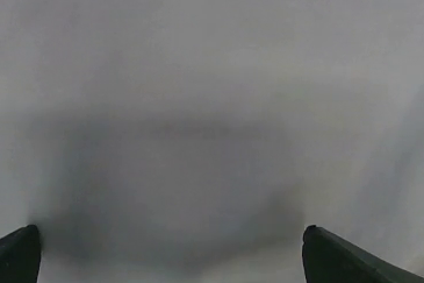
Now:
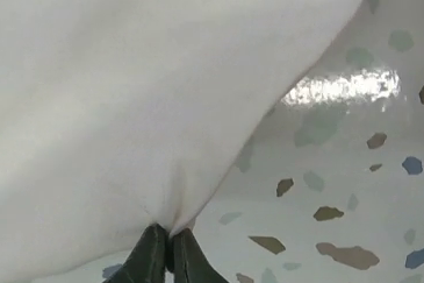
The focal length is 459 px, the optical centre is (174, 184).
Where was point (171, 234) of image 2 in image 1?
on the gripper
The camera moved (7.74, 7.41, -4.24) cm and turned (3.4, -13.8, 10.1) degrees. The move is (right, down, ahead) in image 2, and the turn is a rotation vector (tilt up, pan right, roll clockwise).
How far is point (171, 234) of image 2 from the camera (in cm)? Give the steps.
In image 1: it moves with the camera, so can't triangulate
Estimated depth ≈ 13.7 cm
